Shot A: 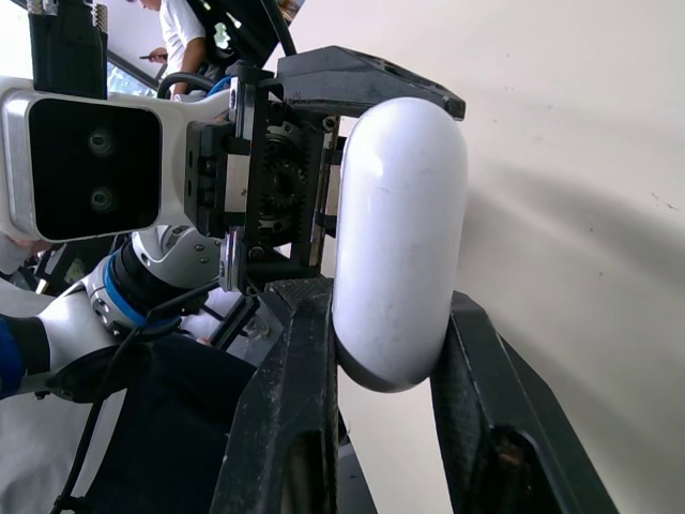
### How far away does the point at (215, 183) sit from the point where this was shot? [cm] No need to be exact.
about 14 cm

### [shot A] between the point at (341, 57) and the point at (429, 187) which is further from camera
the point at (341, 57)

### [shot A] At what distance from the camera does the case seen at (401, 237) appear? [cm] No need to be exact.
about 7 cm

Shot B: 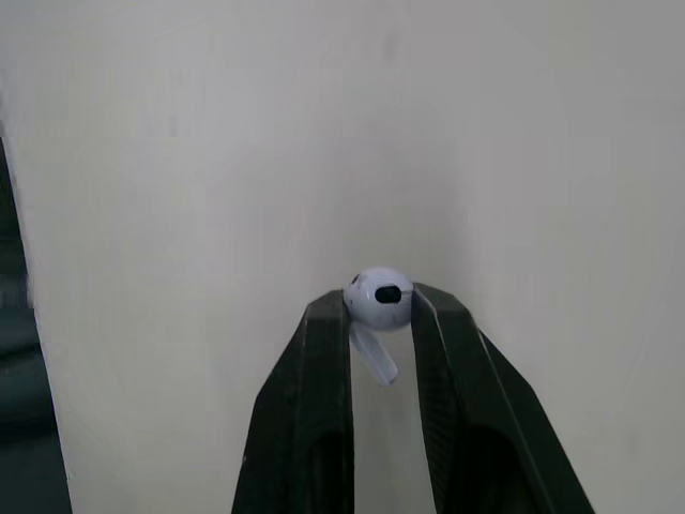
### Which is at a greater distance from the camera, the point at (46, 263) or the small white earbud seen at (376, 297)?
the point at (46, 263)

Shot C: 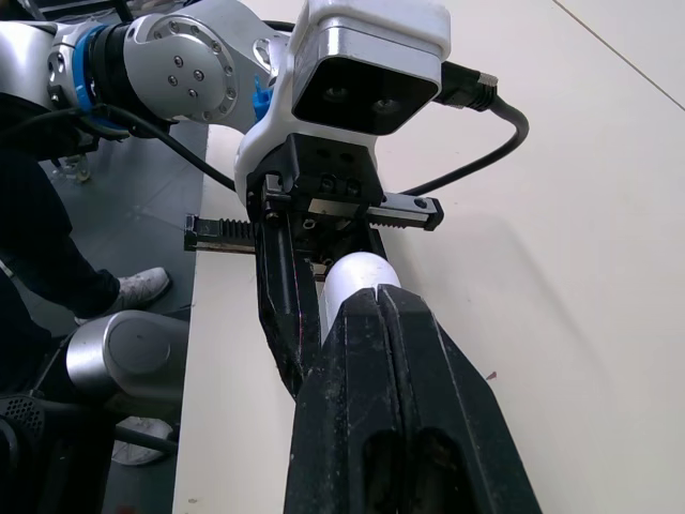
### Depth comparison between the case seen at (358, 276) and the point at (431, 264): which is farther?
the point at (431, 264)

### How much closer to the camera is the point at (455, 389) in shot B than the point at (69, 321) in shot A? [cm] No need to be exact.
23 cm

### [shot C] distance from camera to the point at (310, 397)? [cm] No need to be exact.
about 6 cm

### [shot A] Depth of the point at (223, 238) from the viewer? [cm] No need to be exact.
about 15 cm

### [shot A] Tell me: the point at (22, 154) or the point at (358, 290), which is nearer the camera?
the point at (358, 290)

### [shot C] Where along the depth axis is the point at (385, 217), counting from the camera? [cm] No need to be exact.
about 17 cm

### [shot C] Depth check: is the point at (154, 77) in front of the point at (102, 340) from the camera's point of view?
yes

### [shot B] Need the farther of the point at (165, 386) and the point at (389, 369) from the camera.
the point at (165, 386)

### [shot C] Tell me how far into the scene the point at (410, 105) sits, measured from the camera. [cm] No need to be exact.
about 13 cm

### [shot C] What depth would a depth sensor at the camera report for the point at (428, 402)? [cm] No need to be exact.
about 6 cm

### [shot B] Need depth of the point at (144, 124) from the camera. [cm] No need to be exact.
about 13 cm

